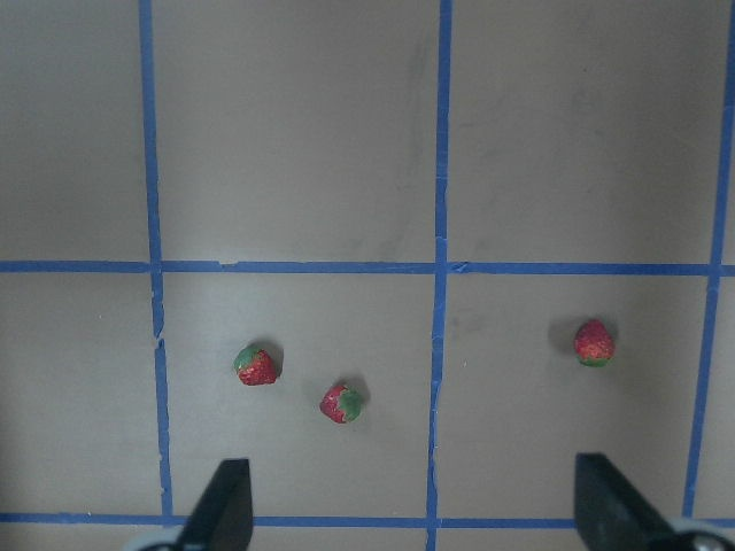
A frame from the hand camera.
How far into the scene is the small red strawberry at column 593, row 341, counting from the camera?
A) 17.5 in B) 12.3 in C) 6.2 in D) 8.7 in
Answer:
A
Lateral shift needed to align the end effector with the small red strawberry at column 593, row 341?
A) 6.7 in to the right B) 6.7 in to the left
Answer:
A
